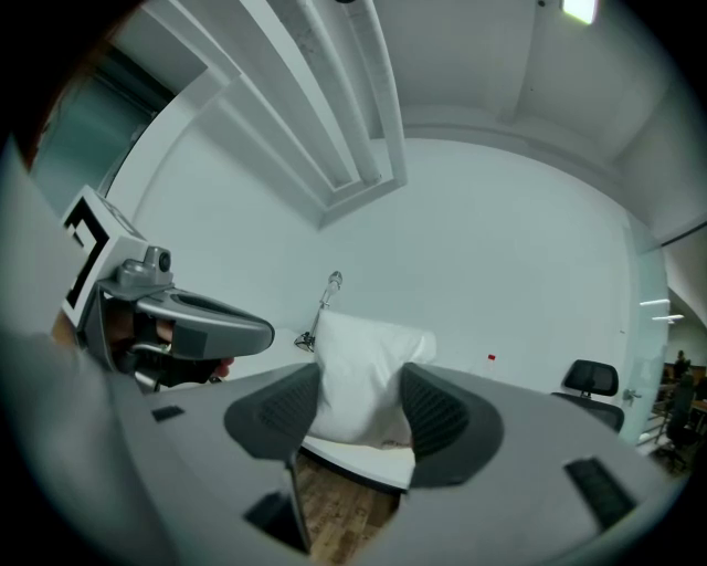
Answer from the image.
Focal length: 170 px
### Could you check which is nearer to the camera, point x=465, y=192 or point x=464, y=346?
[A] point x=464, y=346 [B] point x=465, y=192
A

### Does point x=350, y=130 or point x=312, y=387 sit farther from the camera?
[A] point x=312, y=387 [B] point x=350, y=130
B

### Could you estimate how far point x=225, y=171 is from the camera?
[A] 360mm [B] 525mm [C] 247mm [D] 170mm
B

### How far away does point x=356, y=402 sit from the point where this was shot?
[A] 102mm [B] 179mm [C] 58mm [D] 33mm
A

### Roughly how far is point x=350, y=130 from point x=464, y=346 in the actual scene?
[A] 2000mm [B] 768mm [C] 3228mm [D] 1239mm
D

